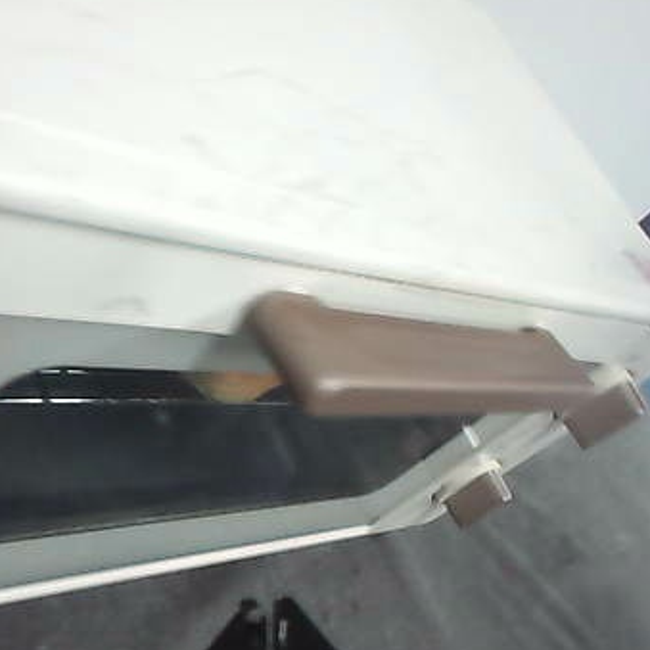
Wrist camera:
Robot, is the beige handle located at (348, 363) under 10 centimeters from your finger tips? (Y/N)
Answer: Y.
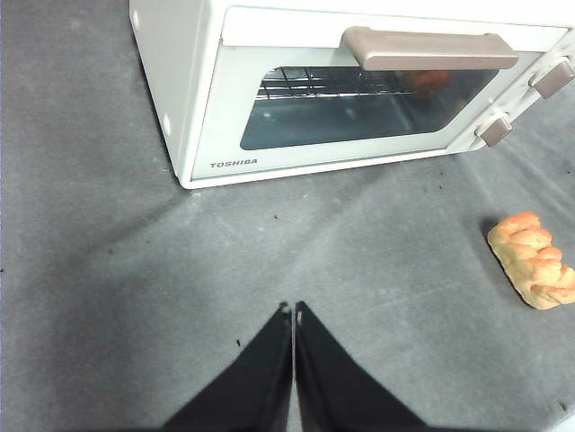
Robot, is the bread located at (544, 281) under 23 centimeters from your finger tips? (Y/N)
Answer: N.
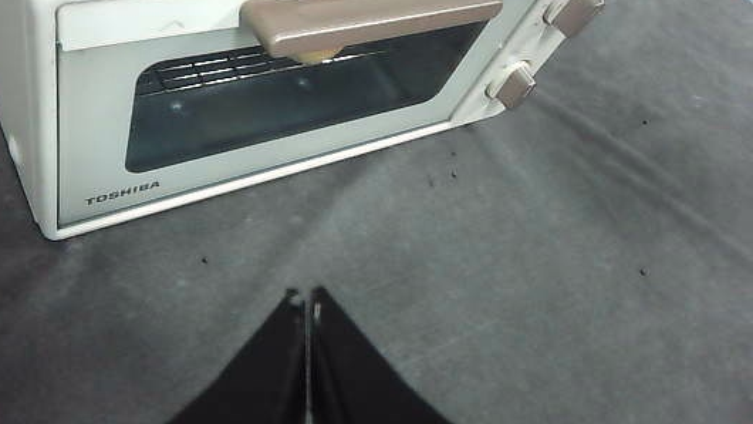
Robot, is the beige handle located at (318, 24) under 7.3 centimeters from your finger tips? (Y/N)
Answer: N.
